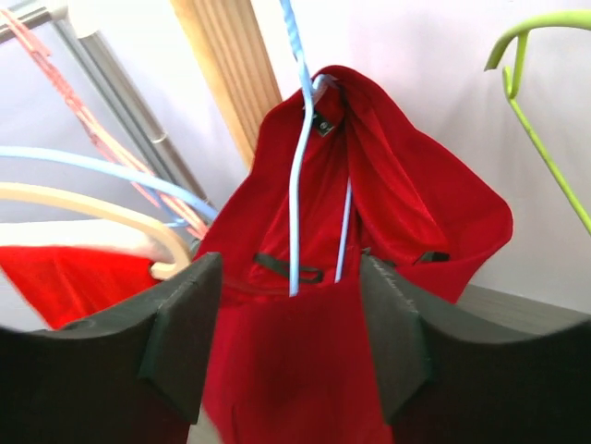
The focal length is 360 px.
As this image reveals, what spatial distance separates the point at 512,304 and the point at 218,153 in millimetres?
563

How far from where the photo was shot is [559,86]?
0.330 m

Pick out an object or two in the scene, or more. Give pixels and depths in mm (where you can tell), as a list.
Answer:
- blue hanger (296, 203)
- red skirt (388, 212)
- wooden rack (227, 64): 212 mm

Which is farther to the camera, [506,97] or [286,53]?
[286,53]

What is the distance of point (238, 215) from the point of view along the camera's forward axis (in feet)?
0.871

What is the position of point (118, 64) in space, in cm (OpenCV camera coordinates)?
(-19.0, -16.7, 38.1)

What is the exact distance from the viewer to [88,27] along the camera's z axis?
344 mm

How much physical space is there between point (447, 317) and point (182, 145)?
2.286ft

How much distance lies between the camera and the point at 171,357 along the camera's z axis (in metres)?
0.081

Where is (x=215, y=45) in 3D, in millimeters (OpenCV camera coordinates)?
(-46, -99, 202)

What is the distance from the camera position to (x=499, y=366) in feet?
0.157

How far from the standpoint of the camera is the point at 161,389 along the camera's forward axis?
0.076 metres

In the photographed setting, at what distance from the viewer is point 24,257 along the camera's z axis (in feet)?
1.324

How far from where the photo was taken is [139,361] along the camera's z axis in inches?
2.60

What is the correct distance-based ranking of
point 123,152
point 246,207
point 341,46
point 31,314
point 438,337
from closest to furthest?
point 438,337, point 246,207, point 123,152, point 341,46, point 31,314

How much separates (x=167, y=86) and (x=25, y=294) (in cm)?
37.2

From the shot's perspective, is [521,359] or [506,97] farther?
[506,97]

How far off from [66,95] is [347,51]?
30.3 cm
